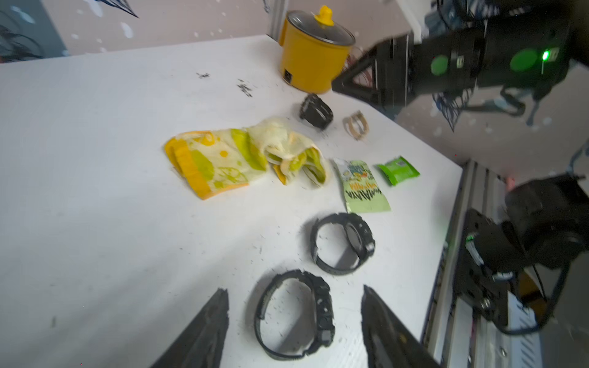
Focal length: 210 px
**Question:** Is the black rubber-strapped wristwatch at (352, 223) to the right of the cloth at (219, 159) or to the left of it, in the image?
**Answer:** Right.

**Question:** Toward the black rubber-strapped wristwatch in the image: is the cloth at (219, 159) moved up or down?
**Answer:** Down.

**Question:** i'm wondering: would 0.2 m forward take the fingertips past the cloth at (219, 159)? Answer yes or no.
**Answer:** No.

